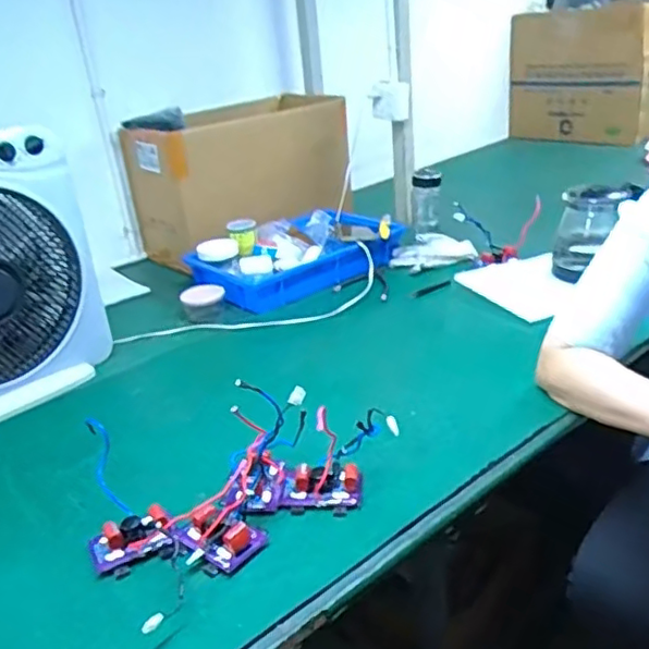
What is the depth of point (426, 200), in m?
1.496
